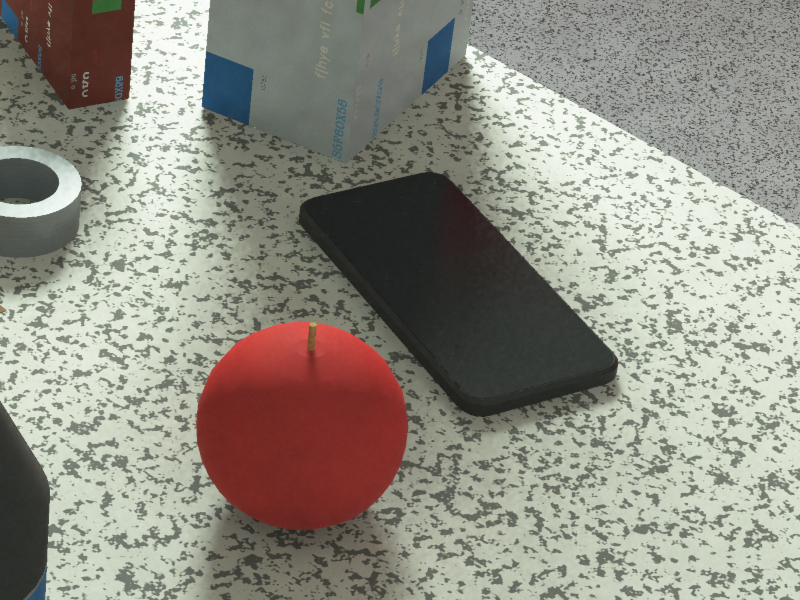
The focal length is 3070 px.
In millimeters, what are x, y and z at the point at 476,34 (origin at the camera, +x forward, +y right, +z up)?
(3089, 77, 267)

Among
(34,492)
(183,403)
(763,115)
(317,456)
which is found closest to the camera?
(34,492)

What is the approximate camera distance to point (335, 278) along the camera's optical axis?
119.2cm

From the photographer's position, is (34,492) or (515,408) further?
(515,408)

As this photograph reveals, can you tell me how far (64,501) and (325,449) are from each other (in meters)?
0.103

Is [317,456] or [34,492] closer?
[34,492]

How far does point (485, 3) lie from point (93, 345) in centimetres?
203.5

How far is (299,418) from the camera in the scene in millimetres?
1026

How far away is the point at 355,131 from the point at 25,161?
138 mm

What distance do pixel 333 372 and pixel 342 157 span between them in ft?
0.773

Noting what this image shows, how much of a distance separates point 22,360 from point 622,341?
0.753 ft

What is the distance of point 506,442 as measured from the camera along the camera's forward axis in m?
1.120

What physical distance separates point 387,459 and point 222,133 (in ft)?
0.866

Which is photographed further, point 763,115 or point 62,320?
point 763,115

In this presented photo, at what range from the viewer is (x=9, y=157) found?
1202 millimetres

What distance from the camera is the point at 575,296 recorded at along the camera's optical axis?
1.199 m

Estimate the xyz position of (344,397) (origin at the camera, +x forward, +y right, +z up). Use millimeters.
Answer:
(1031, -19, -33)

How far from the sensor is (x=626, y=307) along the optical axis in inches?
47.11

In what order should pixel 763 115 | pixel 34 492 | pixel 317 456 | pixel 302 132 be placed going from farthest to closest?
pixel 763 115 → pixel 302 132 → pixel 317 456 → pixel 34 492

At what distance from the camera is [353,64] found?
1229mm

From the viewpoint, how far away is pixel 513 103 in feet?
4.293

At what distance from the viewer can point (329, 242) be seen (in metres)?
1.198

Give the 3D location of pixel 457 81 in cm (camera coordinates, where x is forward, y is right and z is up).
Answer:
(131.8, 2.5, 9.4)
